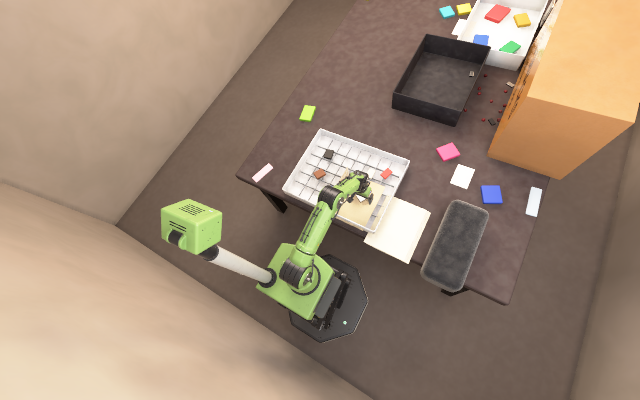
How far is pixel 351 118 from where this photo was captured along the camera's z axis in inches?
71.98

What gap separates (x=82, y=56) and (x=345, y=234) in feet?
7.403

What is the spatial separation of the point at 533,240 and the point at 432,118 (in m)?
1.194

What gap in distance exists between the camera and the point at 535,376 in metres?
1.730

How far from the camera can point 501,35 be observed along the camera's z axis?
1885 millimetres

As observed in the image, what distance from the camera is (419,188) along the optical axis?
1.566 meters

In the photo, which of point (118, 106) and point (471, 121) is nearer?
point (471, 121)

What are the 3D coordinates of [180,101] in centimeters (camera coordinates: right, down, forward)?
(-135.2, -95.5, 276.7)

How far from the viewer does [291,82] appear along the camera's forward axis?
3033 millimetres

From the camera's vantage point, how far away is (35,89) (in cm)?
182.8

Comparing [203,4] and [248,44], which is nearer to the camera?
[203,4]

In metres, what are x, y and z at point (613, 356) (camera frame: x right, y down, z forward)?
(1.543, 0.823, 1.501)

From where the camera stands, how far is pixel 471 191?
151.1 cm

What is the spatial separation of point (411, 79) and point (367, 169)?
0.718 meters

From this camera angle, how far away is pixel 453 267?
1.258 m

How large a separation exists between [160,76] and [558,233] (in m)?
3.389

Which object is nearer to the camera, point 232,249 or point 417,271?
point 417,271

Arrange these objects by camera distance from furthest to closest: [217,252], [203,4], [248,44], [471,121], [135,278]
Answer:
[248,44] → [203,4] → [471,121] → [135,278] → [217,252]

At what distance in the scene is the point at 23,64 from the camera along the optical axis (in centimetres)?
173.7

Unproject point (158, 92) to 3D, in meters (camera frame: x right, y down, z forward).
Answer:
(-1.437, -0.957, 2.541)

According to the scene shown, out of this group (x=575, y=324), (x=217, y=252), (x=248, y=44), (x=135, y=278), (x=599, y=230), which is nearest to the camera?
(x=217, y=252)

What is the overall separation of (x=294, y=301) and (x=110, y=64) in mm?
2243

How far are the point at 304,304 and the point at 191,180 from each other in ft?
6.602
